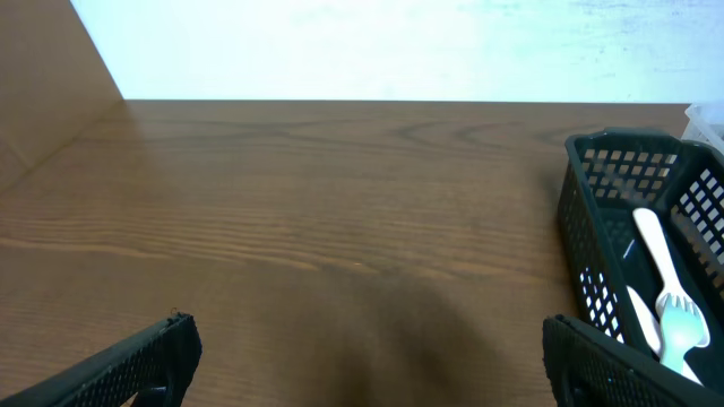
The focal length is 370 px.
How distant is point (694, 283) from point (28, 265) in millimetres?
653

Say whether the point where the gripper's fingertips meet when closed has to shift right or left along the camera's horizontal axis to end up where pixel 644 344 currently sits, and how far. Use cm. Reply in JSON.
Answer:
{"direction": "right", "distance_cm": 16.0}

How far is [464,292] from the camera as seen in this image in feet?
1.09

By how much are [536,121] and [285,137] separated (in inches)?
14.48

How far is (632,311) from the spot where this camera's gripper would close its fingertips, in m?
0.21

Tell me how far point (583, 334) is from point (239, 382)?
0.28 meters

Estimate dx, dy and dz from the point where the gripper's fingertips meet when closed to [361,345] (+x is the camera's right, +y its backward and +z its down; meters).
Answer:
(-0.002, -0.207, 0.083)

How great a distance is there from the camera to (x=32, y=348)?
31.7cm

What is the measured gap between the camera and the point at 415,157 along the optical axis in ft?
1.60

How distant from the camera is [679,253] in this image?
0.34m

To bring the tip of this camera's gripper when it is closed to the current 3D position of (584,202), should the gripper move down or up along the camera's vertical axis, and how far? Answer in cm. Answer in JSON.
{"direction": "up", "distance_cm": 3.5}

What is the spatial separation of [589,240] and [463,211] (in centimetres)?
13.6

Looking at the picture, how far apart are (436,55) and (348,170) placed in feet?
0.74

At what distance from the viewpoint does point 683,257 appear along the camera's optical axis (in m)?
0.34

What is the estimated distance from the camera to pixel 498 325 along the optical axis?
308 millimetres

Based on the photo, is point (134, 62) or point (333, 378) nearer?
point (333, 378)

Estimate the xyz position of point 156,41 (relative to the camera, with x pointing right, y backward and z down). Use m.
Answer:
(-0.339, -0.592, -0.265)

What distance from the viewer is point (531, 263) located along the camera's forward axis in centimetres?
35.2

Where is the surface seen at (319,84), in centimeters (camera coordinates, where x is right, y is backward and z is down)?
(-7.5, -60.0, -19.6)

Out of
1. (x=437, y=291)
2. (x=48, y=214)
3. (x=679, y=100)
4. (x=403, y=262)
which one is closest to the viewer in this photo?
(x=437, y=291)

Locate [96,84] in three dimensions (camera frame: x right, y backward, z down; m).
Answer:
(-0.461, -0.624, -0.206)

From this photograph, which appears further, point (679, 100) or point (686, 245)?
point (679, 100)

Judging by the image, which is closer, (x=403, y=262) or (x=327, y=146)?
(x=403, y=262)

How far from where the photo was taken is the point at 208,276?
0.36 m

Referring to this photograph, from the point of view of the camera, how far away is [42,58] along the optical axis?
0.54m

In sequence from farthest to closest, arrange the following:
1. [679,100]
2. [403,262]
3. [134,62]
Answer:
[134,62], [679,100], [403,262]

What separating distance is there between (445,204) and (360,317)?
0.17 meters
